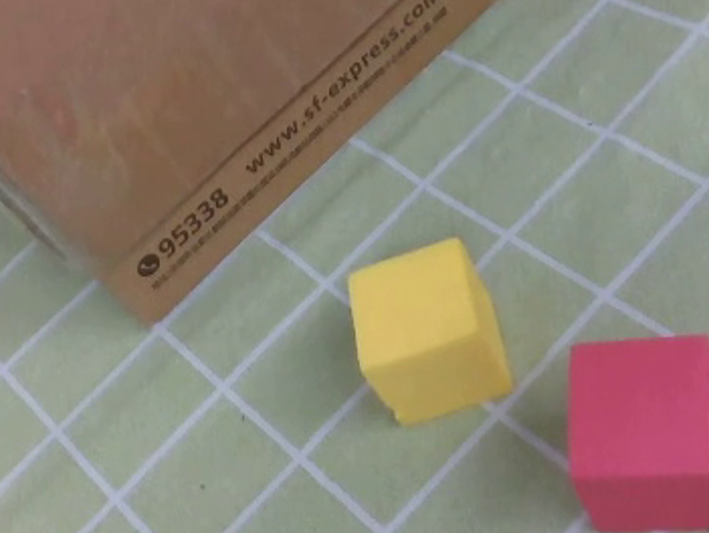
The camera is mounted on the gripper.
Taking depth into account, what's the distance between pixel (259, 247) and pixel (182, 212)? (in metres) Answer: About 0.04 m, straight-line.
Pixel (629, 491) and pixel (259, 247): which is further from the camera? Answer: Pixel (259, 247) is more distant.
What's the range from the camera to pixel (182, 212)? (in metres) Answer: It's 0.40 m away.
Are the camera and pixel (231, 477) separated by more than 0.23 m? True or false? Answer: true
